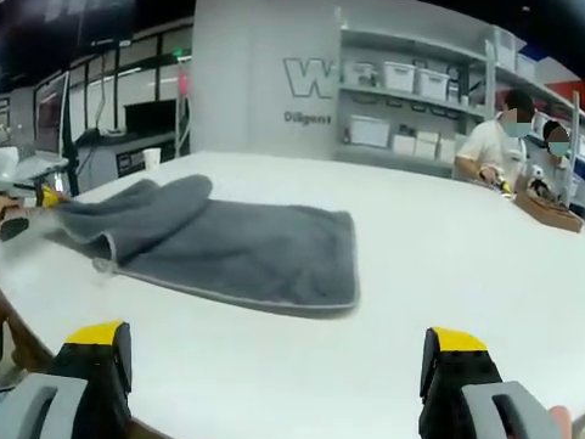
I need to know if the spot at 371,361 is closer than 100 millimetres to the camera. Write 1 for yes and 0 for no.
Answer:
0
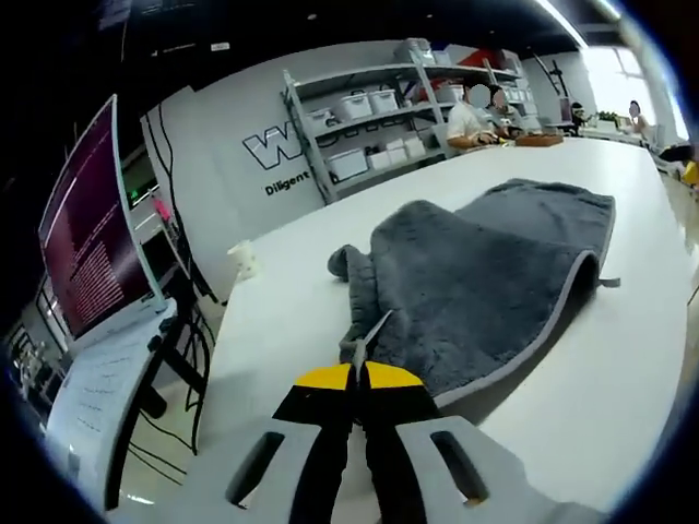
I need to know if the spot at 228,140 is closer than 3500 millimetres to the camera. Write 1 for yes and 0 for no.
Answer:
1
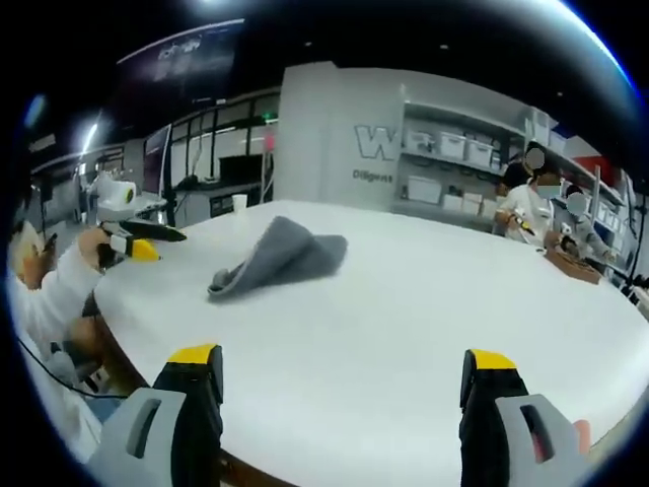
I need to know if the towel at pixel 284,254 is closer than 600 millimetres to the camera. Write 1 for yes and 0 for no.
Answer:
1
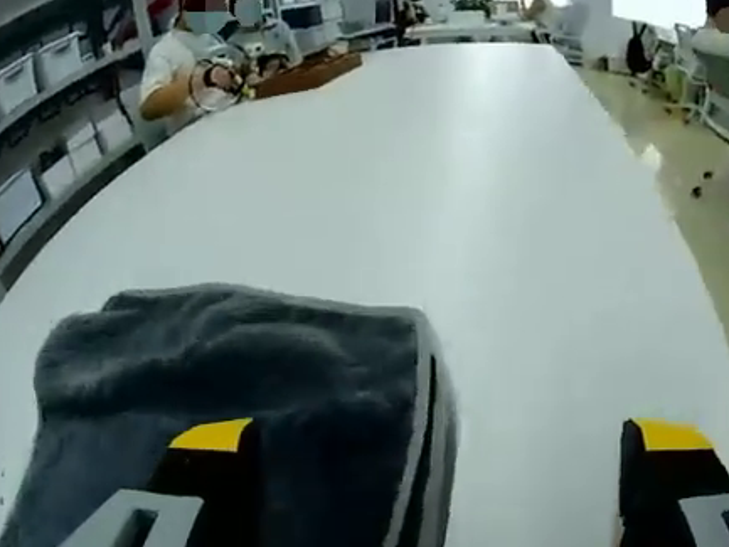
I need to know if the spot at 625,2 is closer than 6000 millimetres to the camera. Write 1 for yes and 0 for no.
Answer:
1
